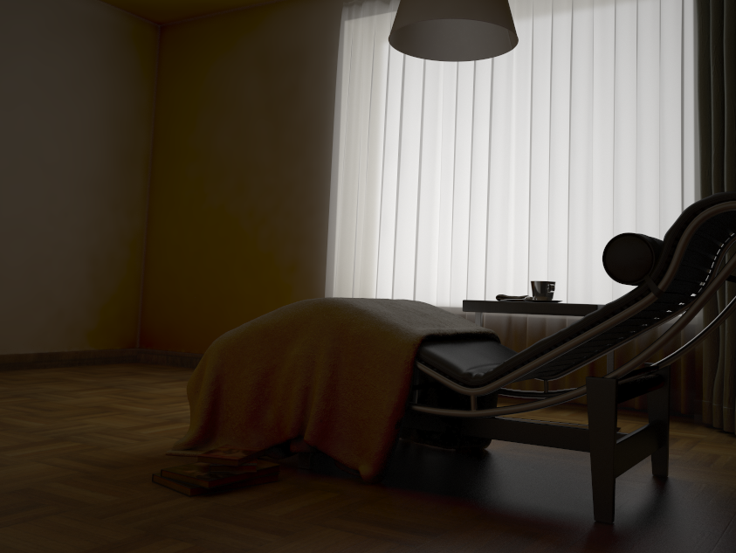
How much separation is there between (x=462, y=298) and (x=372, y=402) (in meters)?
2.01

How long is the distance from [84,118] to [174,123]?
63 cm

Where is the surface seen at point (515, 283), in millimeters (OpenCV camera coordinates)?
(765, 35, 3986)

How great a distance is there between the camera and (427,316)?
8.30ft

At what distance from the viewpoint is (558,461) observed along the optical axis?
2571 millimetres

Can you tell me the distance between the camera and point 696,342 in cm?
232

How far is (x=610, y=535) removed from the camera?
178 cm

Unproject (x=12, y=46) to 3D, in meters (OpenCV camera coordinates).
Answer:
(-2.18, -1.41, 4.72)

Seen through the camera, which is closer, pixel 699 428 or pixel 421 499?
pixel 421 499

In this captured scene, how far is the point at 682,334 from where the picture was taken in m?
3.51

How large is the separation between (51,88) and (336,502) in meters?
3.97

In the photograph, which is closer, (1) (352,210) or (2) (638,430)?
(2) (638,430)

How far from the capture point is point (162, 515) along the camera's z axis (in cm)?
184

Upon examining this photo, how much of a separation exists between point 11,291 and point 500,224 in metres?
2.99

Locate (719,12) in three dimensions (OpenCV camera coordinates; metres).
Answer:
(1.56, -1.17, 3.29)

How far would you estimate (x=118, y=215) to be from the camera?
5.43m

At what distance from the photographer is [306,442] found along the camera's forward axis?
228cm

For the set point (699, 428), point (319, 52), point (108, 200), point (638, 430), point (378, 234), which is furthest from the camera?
point (108, 200)

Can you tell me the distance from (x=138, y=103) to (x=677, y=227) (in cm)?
456

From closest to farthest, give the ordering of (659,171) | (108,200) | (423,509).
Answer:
(423,509) → (659,171) → (108,200)

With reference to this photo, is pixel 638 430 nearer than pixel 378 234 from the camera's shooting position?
Yes

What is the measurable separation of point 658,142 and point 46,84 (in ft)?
12.3

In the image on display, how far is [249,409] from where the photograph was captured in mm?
2483
